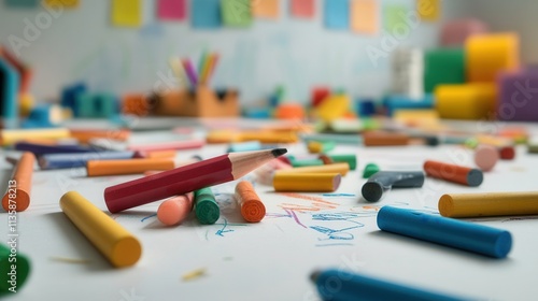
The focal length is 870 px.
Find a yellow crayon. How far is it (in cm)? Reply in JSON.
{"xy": [101, 230], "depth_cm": 41.1}
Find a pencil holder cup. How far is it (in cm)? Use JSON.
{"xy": [198, 103], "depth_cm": 126.9}
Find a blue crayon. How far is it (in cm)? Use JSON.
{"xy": [446, 231], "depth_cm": 41.9}
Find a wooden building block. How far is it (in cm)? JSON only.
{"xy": [466, 101], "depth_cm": 133.9}
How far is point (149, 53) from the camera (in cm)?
138.4
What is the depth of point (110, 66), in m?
1.358
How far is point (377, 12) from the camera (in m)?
1.608
